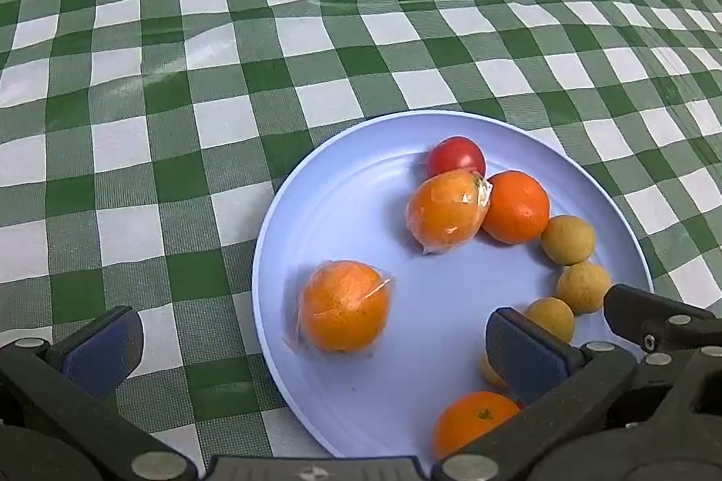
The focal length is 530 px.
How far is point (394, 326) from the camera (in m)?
0.232
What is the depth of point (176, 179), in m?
0.272
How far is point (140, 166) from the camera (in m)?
0.274
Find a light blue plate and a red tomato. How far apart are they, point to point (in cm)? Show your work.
Light blue plate: at (354, 201), depth ≈ 26.5 cm
Red tomato: at (455, 158), depth ≈ 25.9 cm
Difference in the image plane ≈ 5.5 cm
Depth difference = 26.5 − 25.9 = 0.6 cm
Straight-line distance = √(difference in the image plane² + depth difference²) = √(5.5² + 0.6²) = 5.5 cm
